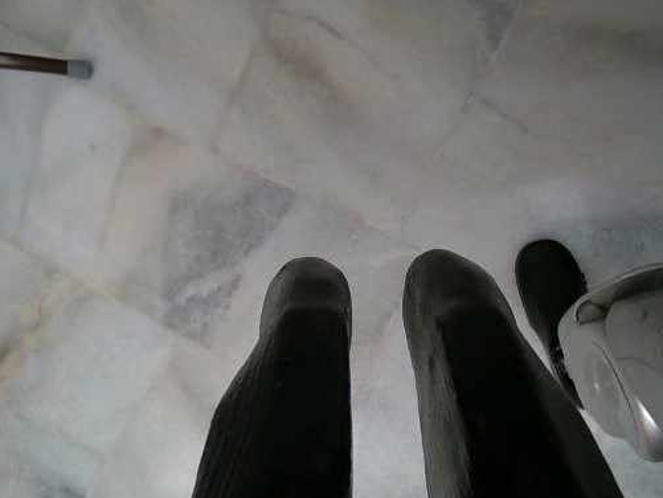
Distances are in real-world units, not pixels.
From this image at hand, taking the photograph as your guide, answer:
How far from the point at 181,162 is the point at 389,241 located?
31.0 centimetres

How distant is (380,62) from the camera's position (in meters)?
0.67

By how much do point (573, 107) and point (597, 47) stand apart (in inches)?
2.84

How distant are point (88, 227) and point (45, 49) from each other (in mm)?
280

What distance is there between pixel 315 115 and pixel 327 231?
14.8cm

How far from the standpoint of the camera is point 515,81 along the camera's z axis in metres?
0.63

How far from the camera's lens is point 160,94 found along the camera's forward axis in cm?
75.6

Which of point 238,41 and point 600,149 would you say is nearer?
point 600,149

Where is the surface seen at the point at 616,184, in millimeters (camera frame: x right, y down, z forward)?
(324, -73, 607)

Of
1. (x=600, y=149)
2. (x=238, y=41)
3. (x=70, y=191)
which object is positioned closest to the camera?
(x=600, y=149)

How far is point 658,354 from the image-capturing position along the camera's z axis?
8.05 inches

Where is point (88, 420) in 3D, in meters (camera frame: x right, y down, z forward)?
(-0.372, 0.262, 0.827)

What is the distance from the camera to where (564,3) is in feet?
2.01

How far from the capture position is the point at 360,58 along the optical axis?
0.68m

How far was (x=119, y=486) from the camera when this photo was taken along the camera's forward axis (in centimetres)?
81.8

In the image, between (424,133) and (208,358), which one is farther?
(208,358)

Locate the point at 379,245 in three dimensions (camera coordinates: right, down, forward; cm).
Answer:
(6.0, -0.4, 67.8)

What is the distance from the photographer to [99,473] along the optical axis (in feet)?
2.71

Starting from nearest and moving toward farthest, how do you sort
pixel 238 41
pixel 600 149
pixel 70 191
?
pixel 600 149 → pixel 238 41 → pixel 70 191

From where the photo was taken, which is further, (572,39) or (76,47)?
(76,47)

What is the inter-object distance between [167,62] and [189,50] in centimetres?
3.8

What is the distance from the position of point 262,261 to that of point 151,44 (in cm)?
34.5

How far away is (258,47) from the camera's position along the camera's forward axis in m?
0.71
